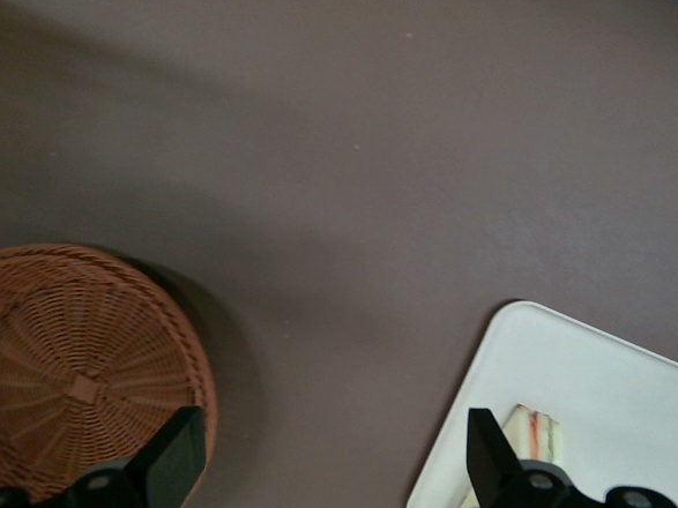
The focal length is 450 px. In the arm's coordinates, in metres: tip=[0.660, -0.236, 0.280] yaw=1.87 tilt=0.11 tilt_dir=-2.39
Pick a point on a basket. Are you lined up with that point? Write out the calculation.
Basket: at (88, 367)
Spot straight below the gripper: (372, 303)
Error right in the image ~ -0.286 m
Error up in the image ~ -0.061 m
Image right, in the arm's axes = (cos(yaw), sin(yaw)) = (cos(1.87), sin(1.87)) = (-0.295, 0.956)
Image up, in the arm's axes = (-sin(yaw), cos(yaw)) = (-0.956, -0.295)
Move = error right * image right + error up * image up = -0.286 * (-0.295, 0.956) + (-0.061) * (-0.956, -0.295) = (0.143, -0.255) m
New position = tip + move = (0.660, -0.236) + (0.143, -0.255) = (0.803, -0.491) m
Distance to move = sqrt(0.143**2 + (-0.255)**2) = 0.292 m
Lined up (within 0.02 m)? 0.292 >= 0.02, so no
